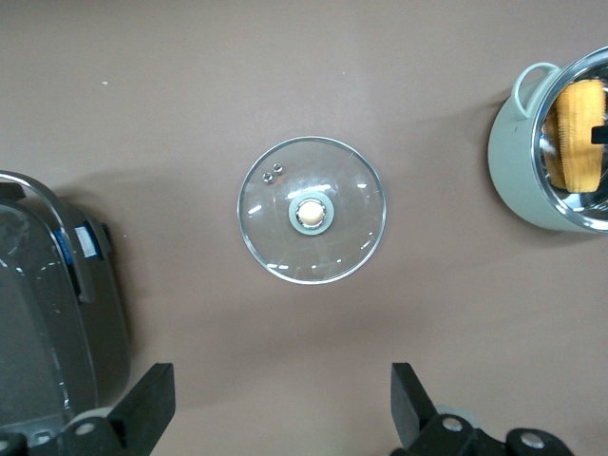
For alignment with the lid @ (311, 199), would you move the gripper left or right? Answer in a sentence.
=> Relative to my fingers, the lid @ (311, 199) is on my right.
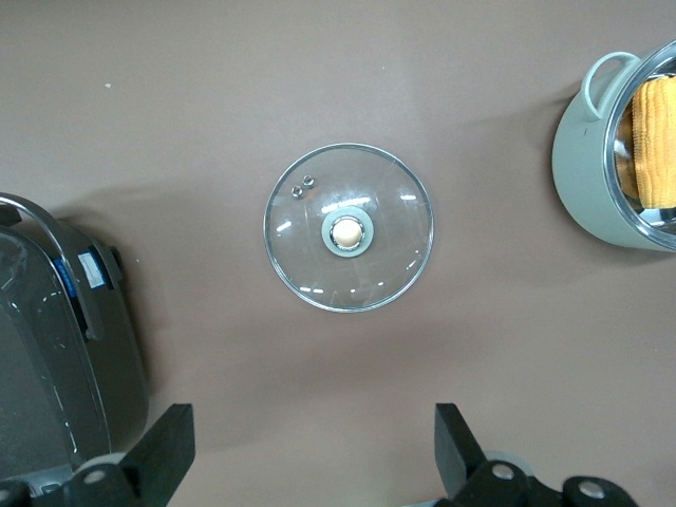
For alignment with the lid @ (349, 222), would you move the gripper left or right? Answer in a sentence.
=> Relative to my fingers, the lid @ (349, 222) is on my right.
